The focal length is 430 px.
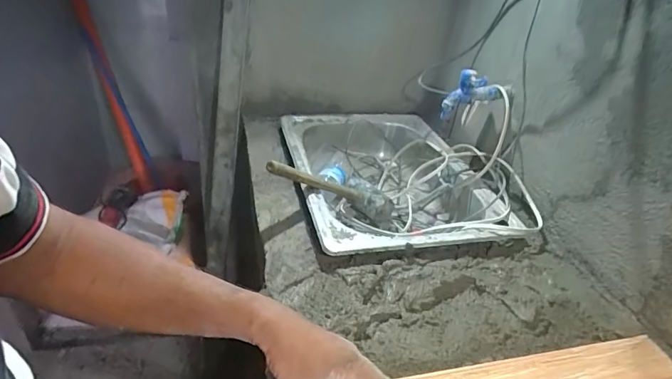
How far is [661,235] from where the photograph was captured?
61.0 centimetres

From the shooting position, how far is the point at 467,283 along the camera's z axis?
679mm

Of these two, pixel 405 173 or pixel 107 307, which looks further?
pixel 405 173

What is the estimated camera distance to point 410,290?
66.5 cm

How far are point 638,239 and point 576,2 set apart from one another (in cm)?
39.3

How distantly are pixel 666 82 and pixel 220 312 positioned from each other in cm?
65.9

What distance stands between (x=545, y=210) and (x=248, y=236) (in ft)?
2.268

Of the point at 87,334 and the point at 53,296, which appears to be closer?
the point at 53,296

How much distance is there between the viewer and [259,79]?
111.5cm

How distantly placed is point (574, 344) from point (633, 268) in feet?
0.557

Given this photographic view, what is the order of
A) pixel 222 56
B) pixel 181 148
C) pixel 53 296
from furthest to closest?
pixel 181 148
pixel 222 56
pixel 53 296

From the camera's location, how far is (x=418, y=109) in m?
1.219

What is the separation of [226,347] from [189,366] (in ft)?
0.505

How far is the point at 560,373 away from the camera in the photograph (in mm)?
546

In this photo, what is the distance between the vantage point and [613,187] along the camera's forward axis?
686 mm

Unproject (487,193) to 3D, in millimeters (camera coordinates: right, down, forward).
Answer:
(321, 8, 913)

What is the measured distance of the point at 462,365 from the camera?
54.0 cm

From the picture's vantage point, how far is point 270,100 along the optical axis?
112.4cm

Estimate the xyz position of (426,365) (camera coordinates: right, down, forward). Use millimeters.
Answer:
(116, 225, 547)

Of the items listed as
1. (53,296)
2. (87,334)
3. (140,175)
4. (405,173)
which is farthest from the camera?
(140,175)

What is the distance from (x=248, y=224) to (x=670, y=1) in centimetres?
91.6

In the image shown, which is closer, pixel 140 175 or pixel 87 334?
pixel 87 334

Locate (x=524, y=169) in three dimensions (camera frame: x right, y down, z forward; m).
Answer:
(0.395, -0.041, 0.902)
